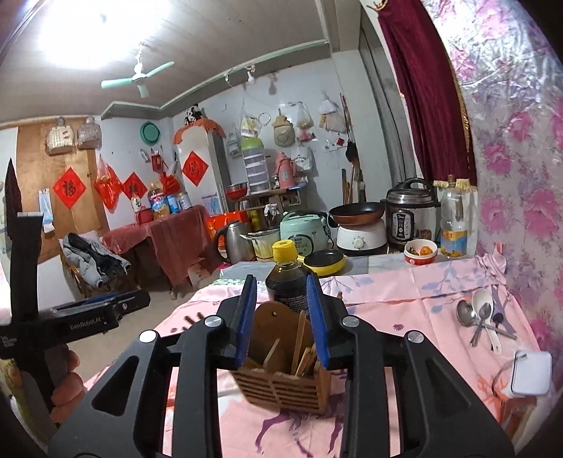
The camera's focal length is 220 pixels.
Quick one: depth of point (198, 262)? about 7.0 feet
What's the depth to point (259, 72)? about 7.1 feet
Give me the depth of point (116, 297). about 0.5 feet
